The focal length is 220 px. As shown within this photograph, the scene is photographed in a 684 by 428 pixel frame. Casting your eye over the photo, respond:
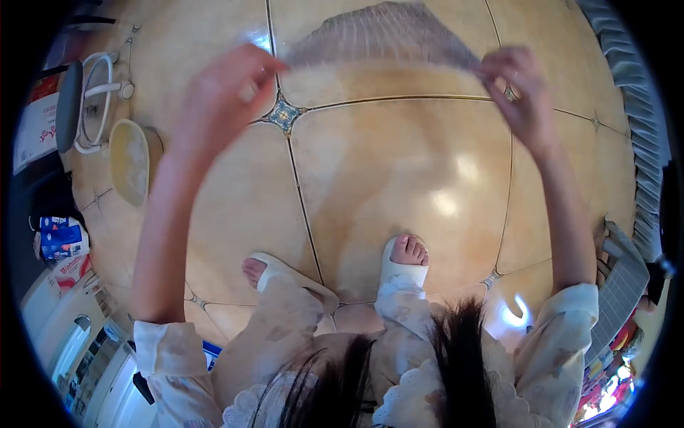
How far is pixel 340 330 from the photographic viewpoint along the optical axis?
636 millimetres

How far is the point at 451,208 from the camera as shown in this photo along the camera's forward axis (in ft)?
1.53

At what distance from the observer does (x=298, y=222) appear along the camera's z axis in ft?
1.63

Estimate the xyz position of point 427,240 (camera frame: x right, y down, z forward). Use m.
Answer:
(0.205, 0.058, 0.495)

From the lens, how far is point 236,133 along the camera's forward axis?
186 millimetres

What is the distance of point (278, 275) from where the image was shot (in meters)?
0.47

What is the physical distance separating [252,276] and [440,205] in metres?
0.49

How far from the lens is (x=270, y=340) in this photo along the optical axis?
27.0 centimetres

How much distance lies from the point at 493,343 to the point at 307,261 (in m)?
0.45

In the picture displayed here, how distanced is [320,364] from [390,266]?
0.34m

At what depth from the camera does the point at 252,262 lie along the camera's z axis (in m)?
0.50

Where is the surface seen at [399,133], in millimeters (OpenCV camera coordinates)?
(113, -163, 402)

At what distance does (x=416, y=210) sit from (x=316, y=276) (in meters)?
0.30

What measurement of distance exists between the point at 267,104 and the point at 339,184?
8.94 inches

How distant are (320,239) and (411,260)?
216 mm

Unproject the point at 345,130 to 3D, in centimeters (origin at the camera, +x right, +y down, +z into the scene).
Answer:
(0.7, -16.5, 40.1)

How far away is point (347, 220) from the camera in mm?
488

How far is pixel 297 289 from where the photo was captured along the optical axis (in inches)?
18.93
